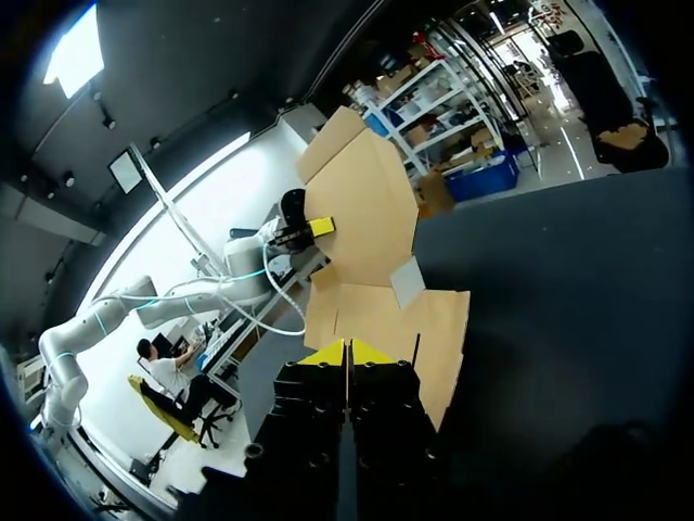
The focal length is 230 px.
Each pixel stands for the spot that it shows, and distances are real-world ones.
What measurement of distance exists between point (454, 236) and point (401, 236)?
0.280 m

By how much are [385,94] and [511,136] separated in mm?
1531

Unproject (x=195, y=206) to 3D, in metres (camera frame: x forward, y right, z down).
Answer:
(2.817, -2.322, -0.816)

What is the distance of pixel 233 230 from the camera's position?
67.01 inches

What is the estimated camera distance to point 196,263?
2.084 metres

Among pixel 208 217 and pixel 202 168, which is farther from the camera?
pixel 208 217

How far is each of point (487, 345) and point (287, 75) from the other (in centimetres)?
409.5

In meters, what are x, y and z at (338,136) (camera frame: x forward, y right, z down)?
(0.244, -0.013, -0.148)

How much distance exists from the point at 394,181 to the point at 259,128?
396.4 centimetres

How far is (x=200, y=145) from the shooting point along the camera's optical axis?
2.671 meters

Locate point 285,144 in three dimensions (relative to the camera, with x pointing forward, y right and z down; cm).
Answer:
(353.0, -111.7, -202.7)

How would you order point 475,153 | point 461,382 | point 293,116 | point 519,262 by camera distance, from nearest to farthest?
point 461,382
point 519,262
point 475,153
point 293,116

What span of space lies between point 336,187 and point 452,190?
2.342 metres

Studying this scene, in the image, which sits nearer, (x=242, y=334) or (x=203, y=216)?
(x=242, y=334)

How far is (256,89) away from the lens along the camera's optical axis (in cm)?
300.1

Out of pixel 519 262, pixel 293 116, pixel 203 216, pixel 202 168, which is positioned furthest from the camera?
pixel 293 116

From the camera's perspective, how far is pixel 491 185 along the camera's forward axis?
6.038ft

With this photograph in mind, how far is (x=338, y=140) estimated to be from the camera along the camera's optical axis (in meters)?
0.248

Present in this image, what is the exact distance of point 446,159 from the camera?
2595 millimetres

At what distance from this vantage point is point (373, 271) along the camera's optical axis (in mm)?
293

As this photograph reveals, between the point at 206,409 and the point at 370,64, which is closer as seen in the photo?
the point at 206,409

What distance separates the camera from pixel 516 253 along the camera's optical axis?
0.277 metres

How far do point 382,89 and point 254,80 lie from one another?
7.542 ft
